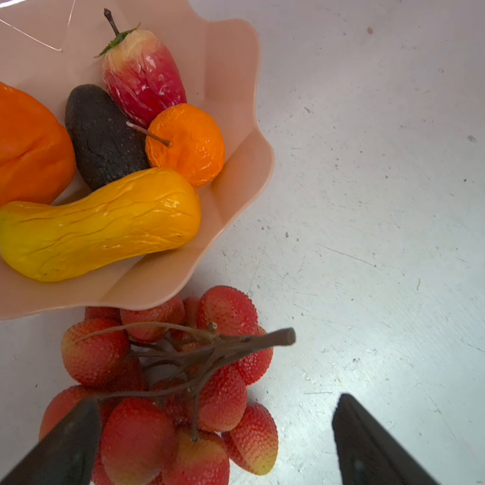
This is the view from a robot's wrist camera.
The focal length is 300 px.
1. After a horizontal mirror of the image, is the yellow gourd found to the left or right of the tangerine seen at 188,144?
right
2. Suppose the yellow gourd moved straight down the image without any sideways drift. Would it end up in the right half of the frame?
no
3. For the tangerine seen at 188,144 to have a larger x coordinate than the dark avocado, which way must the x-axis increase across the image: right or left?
right
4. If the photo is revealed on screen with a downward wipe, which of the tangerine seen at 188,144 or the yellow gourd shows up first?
the tangerine
